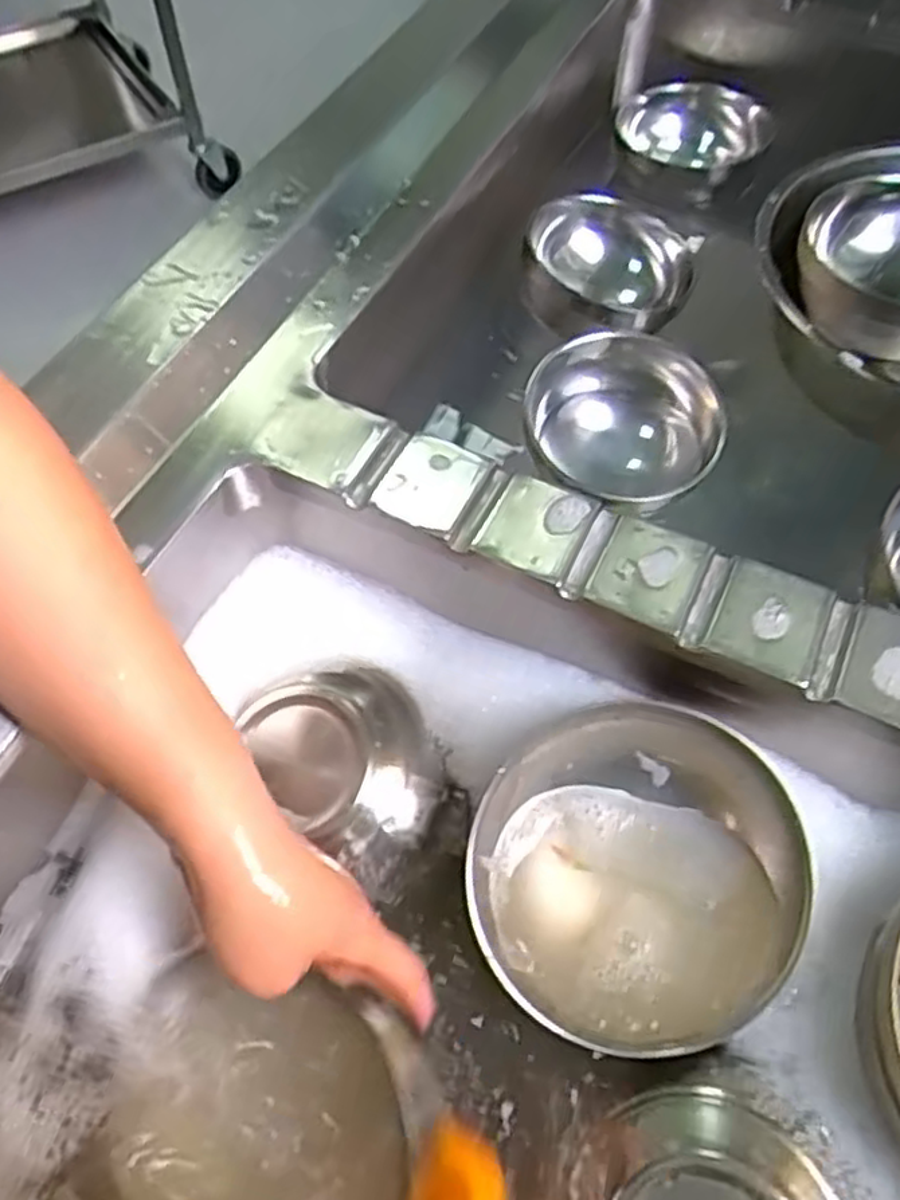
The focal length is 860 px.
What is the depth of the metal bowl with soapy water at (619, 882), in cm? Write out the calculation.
Opposite edges: (639, 700), (639, 1060)
Actual size ≈ 16.2 cm
Size in pixels = 1060 - 700 = 360 px
Distance from the camera = focal length * actual size / size in pixels = 860 * 16.2 / 360 = 38.7 cm
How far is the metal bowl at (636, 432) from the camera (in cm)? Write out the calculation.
Opposite edges: (524, 421), (727, 421)
Actual size ≈ 12.7 cm
Size in pixels = 727 - 524 = 203 px
Distance from the camera = focal length * actual size / size in pixels = 860 * 12.7 / 203 = 53.8 cm
